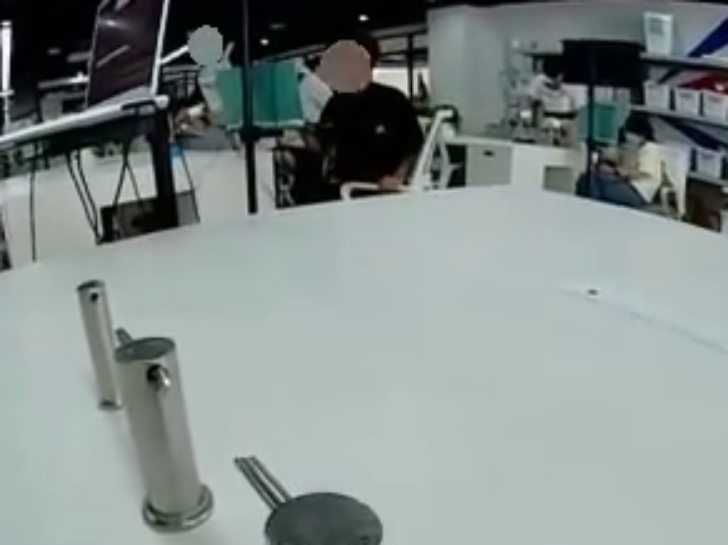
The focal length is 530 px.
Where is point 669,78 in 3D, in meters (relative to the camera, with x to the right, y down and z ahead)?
(3.112, -2.100, 4.511)

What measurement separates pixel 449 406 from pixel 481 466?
1.87 inches

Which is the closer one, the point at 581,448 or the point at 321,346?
the point at 581,448

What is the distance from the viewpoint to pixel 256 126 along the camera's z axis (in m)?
1.88

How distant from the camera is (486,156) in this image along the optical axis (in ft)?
11.45

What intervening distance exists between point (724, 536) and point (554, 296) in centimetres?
27.0

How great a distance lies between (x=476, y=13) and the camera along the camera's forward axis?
223.70 inches

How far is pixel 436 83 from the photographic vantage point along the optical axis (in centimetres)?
602.3

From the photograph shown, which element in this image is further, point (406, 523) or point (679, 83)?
point (679, 83)

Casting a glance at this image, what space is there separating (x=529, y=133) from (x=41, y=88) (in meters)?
4.65

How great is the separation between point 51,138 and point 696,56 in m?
5.62

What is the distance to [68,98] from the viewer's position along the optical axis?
4633mm

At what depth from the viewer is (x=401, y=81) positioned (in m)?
6.00

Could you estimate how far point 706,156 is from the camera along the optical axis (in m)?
4.29

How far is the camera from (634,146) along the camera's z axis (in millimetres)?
3925

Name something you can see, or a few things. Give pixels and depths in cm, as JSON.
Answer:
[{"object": "tabletop", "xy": [661, 488], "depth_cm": 18.0}]

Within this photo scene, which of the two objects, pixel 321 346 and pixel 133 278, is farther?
pixel 133 278

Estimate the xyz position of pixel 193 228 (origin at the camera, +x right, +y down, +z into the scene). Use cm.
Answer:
(-21.9, -6.2, 66.7)
